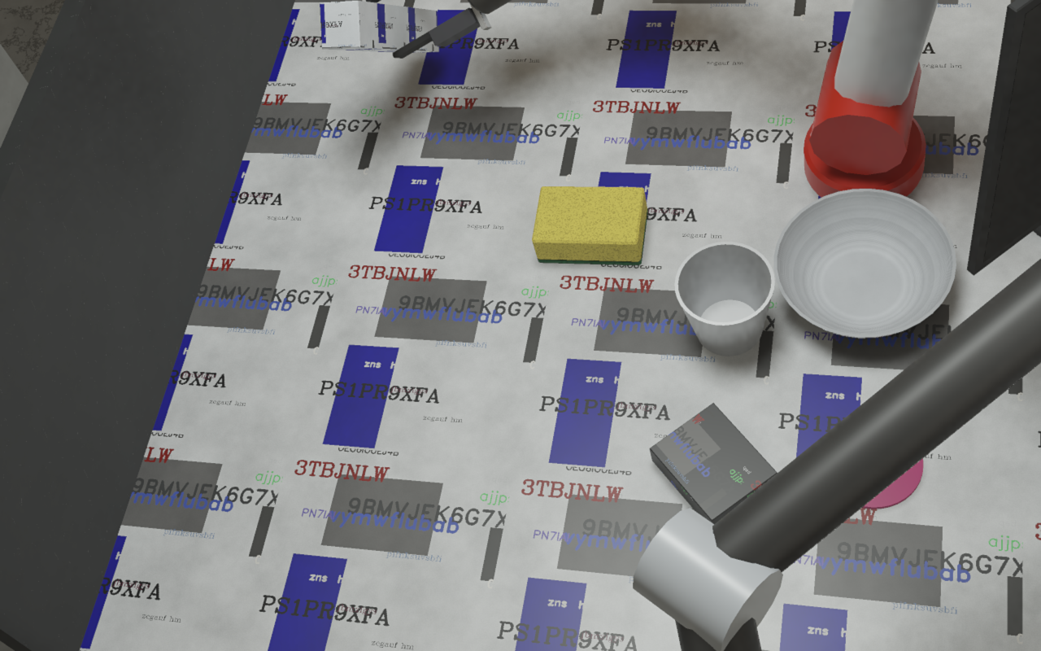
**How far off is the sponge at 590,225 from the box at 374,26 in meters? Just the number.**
0.28

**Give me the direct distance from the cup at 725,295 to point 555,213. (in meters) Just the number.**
0.19

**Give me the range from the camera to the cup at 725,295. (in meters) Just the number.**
1.35

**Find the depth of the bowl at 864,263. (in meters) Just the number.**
1.35

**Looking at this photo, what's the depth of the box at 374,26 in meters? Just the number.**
1.37

